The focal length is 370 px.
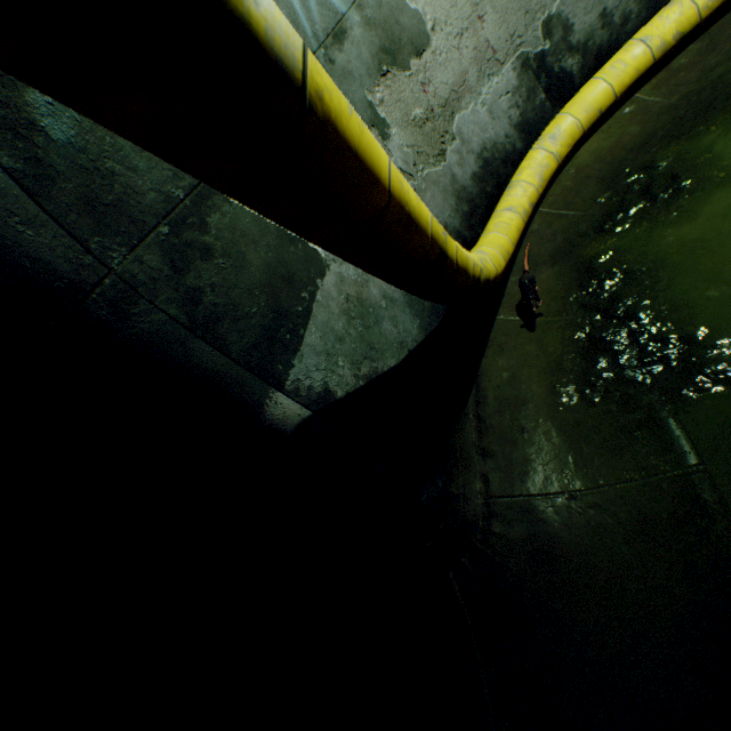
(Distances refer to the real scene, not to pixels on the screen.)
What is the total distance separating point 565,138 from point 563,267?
5.39 feet

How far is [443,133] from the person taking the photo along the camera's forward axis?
4078 mm

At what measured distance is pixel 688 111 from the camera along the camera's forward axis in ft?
12.6

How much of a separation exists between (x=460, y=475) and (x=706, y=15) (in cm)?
540

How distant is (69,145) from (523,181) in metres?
4.31

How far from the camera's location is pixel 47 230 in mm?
1361

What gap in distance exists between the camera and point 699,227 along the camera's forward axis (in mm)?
3236

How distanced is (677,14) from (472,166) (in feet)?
8.05

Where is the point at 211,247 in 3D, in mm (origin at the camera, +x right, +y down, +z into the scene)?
(-866, -666, 2061)

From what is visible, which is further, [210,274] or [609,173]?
[609,173]

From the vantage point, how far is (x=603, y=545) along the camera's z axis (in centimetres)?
234

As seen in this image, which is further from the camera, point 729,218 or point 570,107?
point 570,107

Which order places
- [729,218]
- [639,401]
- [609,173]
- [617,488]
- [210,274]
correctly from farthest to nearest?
[609,173], [729,218], [639,401], [617,488], [210,274]

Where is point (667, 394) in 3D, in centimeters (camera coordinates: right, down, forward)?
(224, 22, 271)

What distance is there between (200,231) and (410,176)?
2.62 metres

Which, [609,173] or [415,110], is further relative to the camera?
[609,173]

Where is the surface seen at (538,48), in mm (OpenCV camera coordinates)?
(1970, -3608, 4160)

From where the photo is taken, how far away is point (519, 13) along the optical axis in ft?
13.0

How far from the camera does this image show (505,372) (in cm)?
350

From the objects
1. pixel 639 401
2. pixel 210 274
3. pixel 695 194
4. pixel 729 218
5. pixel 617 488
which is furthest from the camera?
pixel 695 194

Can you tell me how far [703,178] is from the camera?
11.4 ft

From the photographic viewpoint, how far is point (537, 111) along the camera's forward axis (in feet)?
14.6

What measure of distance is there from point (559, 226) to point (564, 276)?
0.78 m
